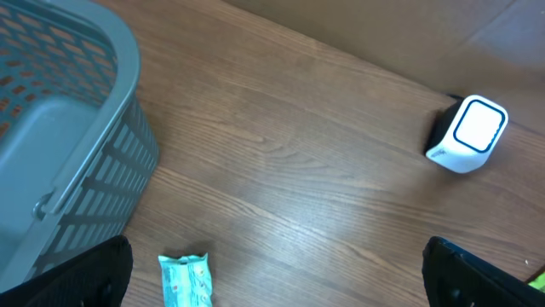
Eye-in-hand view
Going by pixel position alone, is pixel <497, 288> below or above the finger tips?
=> Below.
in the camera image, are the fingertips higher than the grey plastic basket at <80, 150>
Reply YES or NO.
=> NO.
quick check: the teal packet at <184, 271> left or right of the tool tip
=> left
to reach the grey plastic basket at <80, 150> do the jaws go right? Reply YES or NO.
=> NO.
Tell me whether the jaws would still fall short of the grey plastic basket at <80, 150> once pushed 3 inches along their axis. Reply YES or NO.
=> YES.
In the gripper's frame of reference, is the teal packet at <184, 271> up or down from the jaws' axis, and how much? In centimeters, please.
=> 26.5 down
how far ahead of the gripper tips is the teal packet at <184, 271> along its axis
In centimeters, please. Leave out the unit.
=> 22.2
